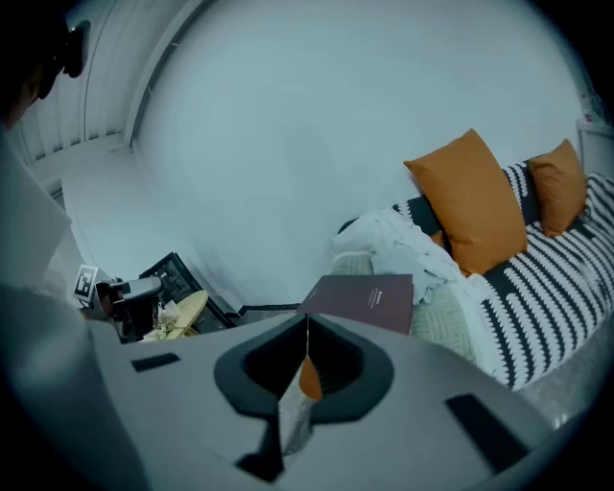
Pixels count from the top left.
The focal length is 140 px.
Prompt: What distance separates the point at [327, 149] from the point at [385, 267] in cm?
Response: 53.0cm

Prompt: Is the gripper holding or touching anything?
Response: The gripper isn't clearly holding anything, though a pale and orange shape shows in the gap between its jaws.

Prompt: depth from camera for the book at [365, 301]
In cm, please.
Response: 24.8cm

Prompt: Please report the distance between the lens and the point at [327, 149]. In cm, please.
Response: 56.8cm

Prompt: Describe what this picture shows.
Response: A wide-angle view past a gripper shows a couch with orange pillows and a black-and-white striped cover, a dark maroon book, a plain pale wall, and a small round table with dark objects near it on the left.

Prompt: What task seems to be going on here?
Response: possibly handling the maroon book

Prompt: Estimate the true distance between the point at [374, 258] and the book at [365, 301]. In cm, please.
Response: 18.2cm

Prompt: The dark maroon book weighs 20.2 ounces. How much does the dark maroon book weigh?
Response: 20.2 ounces

